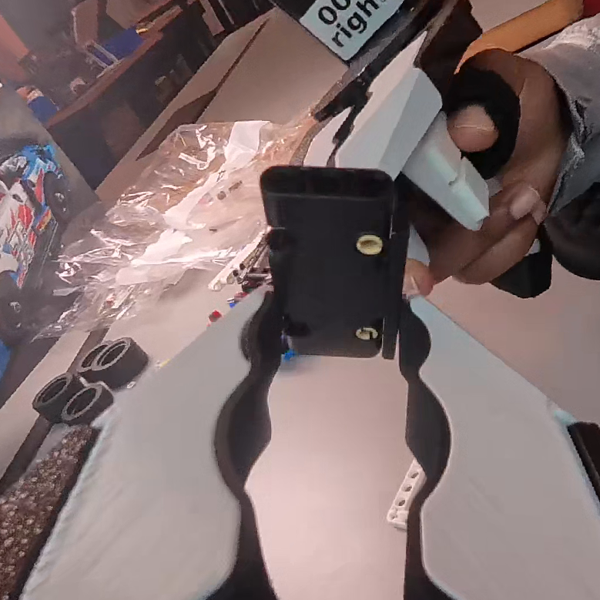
Distance of the surface at (220, 340) from the lens?
A) 2.7 inches
B) 4.6 inches
C) 1.6 inches
B) 4.6 inches

How much distance separates the camera from the surface at (350, 470)?
A) 12.7 inches
B) 24.8 inches
A) 12.7 inches

Find the distance between the surface at (343, 370) and the surface at (550, 114).
A) 3.9 inches
B) 7.7 inches
C) 2.0 inches
B) 7.7 inches

From where the camera is, is the surface at (343, 370) the more distant one compared to the surface at (550, 114)?
A) No
B) Yes
B) Yes

